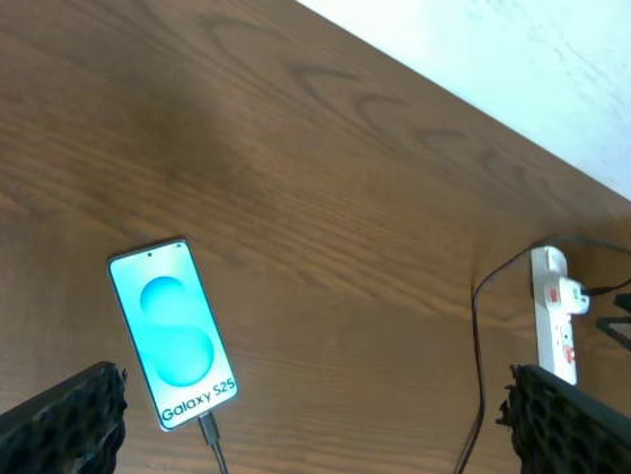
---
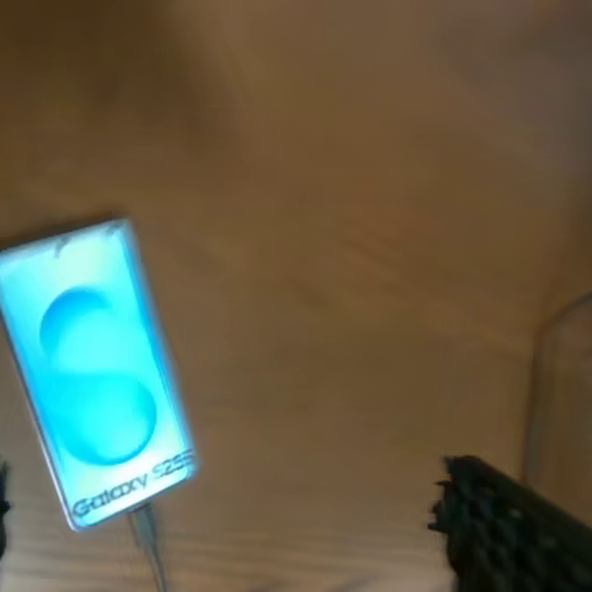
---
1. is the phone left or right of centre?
left
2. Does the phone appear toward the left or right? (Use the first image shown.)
left
